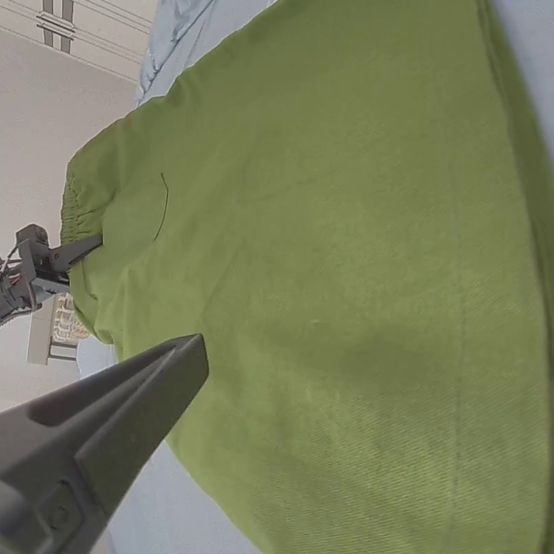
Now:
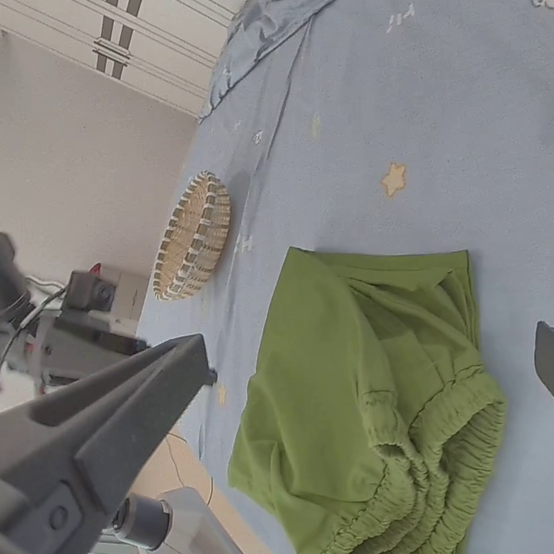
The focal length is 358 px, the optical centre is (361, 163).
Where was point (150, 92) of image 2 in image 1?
[101, 65]
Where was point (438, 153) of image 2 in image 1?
hidden
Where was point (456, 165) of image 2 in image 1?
hidden
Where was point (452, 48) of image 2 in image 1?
hidden
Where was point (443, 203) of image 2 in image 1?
hidden
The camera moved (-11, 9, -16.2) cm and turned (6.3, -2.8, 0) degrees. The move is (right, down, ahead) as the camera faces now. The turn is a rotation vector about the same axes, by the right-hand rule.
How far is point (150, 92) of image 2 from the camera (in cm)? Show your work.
In image 1: (101, 65)
Lens distortion: too large to triangulate
Estimated depth ≈ 231.6 cm
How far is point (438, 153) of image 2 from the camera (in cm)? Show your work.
In image 1: hidden, so can't triangulate
Estimated depth ≈ 32.4 cm
